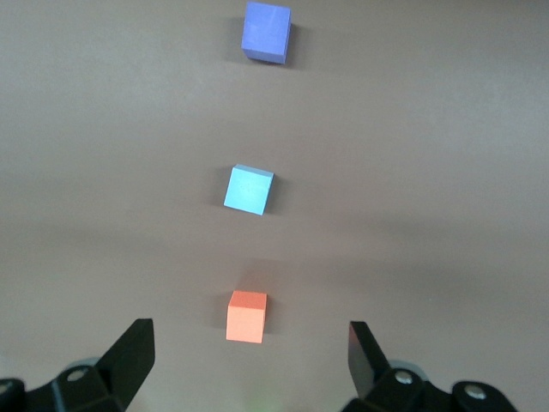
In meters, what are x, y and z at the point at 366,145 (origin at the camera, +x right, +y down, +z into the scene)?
(0.146, -0.100, 0.537)

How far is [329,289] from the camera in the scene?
59.2cm

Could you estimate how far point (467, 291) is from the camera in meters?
0.583

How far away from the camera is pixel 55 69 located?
528 millimetres

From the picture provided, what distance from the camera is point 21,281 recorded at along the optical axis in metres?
0.610

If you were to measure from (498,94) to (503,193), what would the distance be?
159 mm

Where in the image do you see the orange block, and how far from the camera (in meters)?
(247, 317), 0.545 meters

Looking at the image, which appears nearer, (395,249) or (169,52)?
(169,52)

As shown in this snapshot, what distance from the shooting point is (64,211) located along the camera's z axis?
0.579 m

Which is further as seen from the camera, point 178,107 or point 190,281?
point 190,281

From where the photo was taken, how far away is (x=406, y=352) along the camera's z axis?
24.13 inches

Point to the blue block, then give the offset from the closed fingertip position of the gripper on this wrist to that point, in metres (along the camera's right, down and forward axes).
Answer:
(250, 190), offset (-0.029, -0.086, 0.335)

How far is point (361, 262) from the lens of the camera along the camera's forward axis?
22.80 inches

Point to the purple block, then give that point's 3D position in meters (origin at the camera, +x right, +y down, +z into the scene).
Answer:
(267,32), at (-0.013, -0.240, 0.452)

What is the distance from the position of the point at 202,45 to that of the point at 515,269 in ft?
2.112

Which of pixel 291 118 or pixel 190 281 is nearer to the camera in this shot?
pixel 291 118

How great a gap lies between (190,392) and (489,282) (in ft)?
1.959

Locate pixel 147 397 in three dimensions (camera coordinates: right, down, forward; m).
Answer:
(-0.259, 0.380, 0.657)

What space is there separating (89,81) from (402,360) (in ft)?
2.402

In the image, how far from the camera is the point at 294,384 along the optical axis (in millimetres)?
637
